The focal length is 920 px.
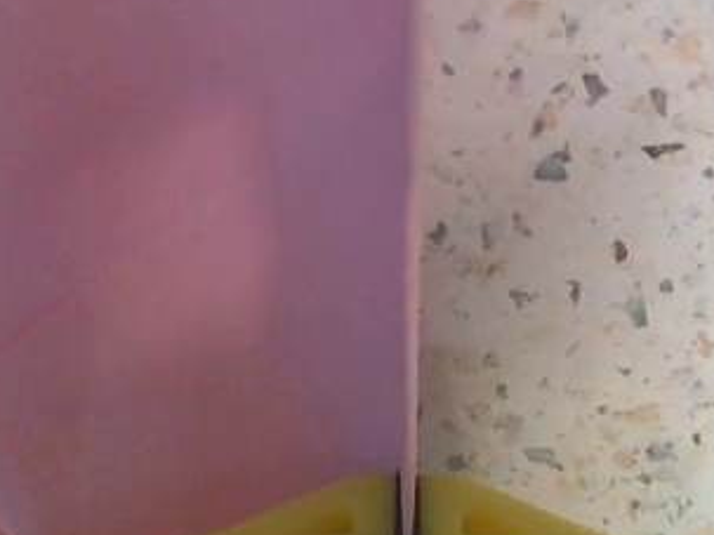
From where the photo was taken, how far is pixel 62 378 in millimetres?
115

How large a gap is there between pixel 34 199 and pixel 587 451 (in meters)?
0.071

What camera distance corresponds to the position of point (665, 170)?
0.325ft

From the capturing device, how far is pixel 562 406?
0.104 m

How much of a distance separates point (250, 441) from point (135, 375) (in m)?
0.016

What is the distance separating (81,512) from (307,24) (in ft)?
0.216

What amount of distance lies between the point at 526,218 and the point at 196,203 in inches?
1.50

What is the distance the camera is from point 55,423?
0.381ft

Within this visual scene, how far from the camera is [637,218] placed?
0.328 ft

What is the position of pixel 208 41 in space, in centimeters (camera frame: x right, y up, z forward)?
(-1.7, 2.6, 10.4)

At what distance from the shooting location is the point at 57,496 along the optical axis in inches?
4.63

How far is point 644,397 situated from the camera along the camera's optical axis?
0.335ft

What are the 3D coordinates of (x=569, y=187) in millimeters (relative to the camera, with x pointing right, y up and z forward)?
(24, 9, 101)

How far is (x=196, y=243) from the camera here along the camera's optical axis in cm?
10.9

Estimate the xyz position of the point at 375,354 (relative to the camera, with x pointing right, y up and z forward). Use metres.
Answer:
(0.002, -0.010, 0.108)

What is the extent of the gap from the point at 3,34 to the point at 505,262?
6.5 cm

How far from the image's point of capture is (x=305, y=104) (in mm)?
104
